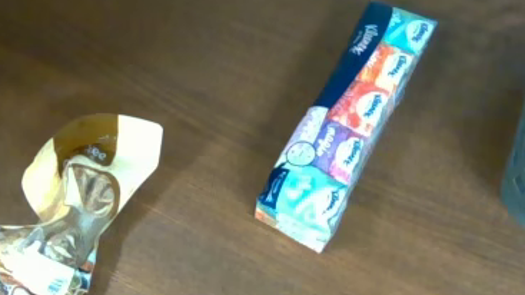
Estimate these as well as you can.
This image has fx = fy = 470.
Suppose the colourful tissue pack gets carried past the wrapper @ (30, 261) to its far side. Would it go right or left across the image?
left
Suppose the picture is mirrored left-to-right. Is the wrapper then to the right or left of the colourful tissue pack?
right
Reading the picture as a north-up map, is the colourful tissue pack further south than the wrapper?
no
